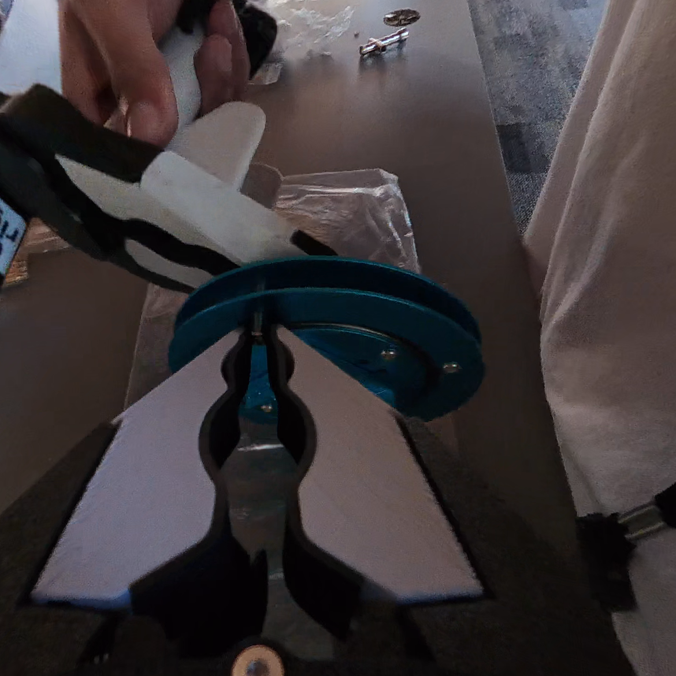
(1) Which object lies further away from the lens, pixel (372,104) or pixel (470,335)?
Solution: Pixel (372,104)
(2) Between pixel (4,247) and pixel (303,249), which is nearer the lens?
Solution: Pixel (303,249)
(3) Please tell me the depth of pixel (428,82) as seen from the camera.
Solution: Around 17 in
